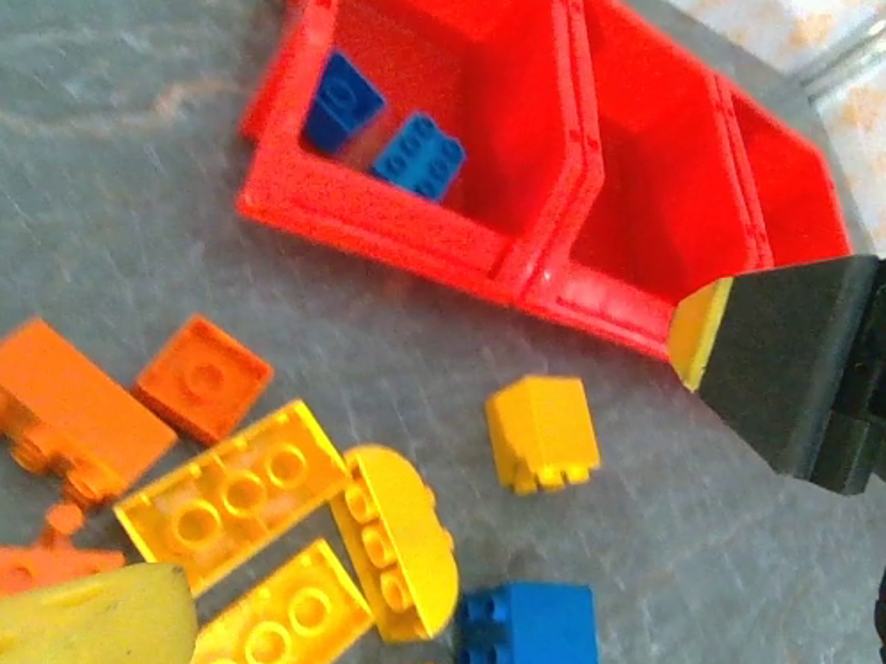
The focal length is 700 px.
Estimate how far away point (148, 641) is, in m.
0.086
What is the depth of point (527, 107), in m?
0.324
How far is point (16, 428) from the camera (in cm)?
18.6
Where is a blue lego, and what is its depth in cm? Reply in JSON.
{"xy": [527, 632], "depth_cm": 24.0}
